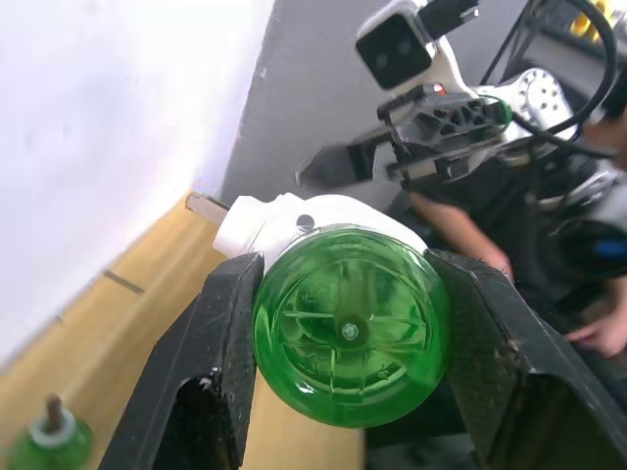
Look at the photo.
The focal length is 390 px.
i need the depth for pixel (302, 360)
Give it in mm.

I'd estimate 84 millimetres.

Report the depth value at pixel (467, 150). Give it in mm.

I'd say 209 millimetres.

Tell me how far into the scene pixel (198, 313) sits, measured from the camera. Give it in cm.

Looks like 6.9 centimetres.

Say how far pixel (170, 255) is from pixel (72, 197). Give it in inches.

Looks like 6.7 inches.

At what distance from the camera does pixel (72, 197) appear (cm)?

29.9 centimetres.

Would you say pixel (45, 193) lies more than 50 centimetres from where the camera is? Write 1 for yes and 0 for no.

0

